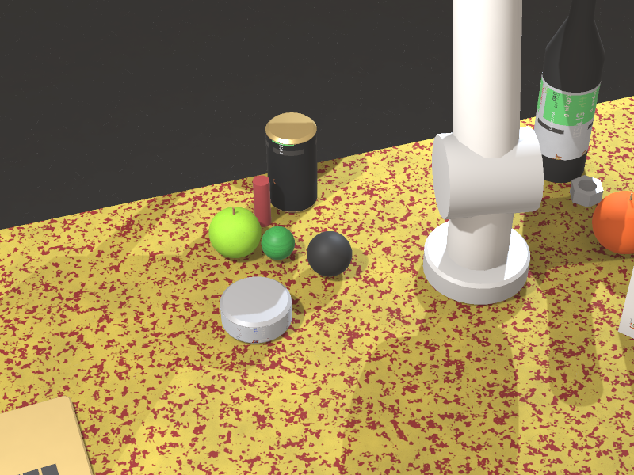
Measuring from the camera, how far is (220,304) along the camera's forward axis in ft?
4.499

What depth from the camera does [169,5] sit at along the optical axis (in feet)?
12.221

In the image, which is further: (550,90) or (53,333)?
(550,90)

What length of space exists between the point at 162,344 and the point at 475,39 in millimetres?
505

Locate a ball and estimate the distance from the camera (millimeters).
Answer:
(277,243), 1445 millimeters

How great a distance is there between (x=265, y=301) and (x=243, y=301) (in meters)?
0.025

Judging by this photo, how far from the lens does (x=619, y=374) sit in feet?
4.355

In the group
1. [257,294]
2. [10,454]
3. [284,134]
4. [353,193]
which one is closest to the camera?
[10,454]

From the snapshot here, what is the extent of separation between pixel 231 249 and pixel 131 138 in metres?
1.828

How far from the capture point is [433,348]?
1359 millimetres

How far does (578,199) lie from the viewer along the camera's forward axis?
1.545m

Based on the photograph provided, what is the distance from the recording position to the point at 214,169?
309.8cm

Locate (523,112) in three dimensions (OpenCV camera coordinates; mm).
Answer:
(585, -354, 3278)

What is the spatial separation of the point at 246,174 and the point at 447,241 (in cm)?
170.2

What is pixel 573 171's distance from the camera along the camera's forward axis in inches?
61.96

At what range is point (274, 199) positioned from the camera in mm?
1535

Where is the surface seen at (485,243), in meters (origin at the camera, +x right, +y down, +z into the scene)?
(0.200, 0.007, 1.376)

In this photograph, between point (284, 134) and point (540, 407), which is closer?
point (540, 407)
